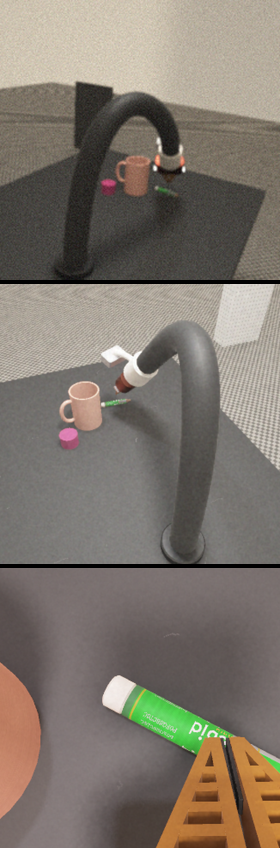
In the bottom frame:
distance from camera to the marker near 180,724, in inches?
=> 6.5in
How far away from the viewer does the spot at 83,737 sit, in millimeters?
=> 179mm
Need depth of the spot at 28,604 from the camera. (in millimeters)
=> 193mm
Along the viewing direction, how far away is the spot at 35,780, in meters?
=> 0.176m
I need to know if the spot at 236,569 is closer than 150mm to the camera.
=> no
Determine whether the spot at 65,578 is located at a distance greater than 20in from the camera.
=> no
